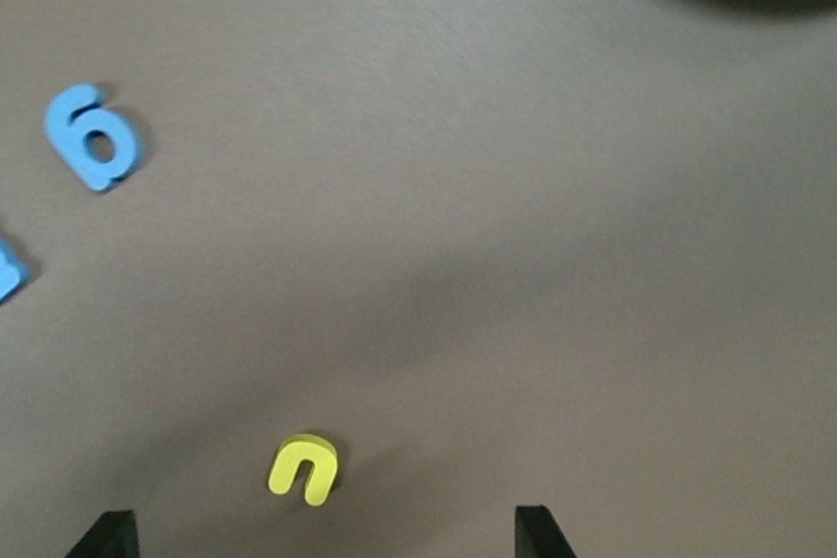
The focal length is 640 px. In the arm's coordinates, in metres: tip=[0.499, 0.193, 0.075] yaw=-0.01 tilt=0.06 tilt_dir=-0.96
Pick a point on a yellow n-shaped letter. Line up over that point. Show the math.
Yellow n-shaped letter: at (302, 448)
Going straight down, the gripper lands at: (331, 406)
Error right in the picture ~ -0.011 m
Error up in the picture ~ -0.014 m
Picture right, in the arm's axes = (cos(yaw), sin(yaw)) = (cos(-0.01), sin(-0.01)) = (1.000, -0.010)
Picture up, in the arm's axes = (-sin(yaw), cos(yaw)) = (0.010, 1.000)
Move = error right * picture right + error up * picture up = -0.011 * (1.000, -0.010) + (-0.014) * (0.010, 1.000) = (-0.011, -0.014) m
New position = tip + move = (0.499, 0.193) + (-0.011, -0.014) = (0.488, 0.179) m
Length of the move = sqrt((-0.011)**2 + (-0.014)**2) = 0.018 m
Already lined up (within 0.02 m)? 0.018 < 0.02, so yes
